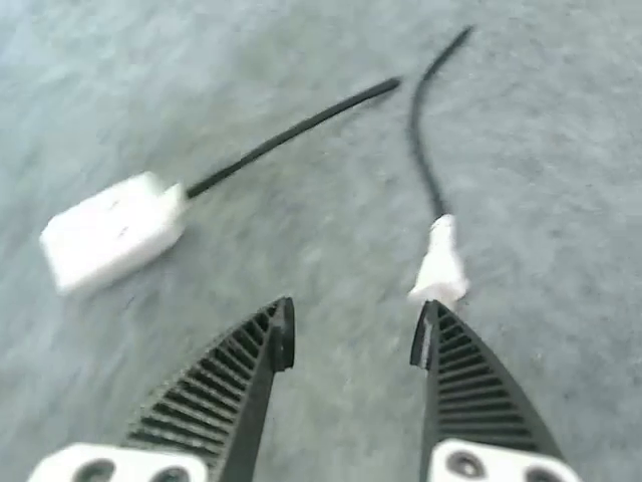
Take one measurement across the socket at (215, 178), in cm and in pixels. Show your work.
Actual size ≈ 19.7 cm
Opposite edges: (49, 267), (399, 81)
Size in the image = √((399 - 49)² + (267 - 81)²) = 396 px
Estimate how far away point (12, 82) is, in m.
0.25
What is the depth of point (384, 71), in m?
0.26
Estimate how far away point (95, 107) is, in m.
0.25
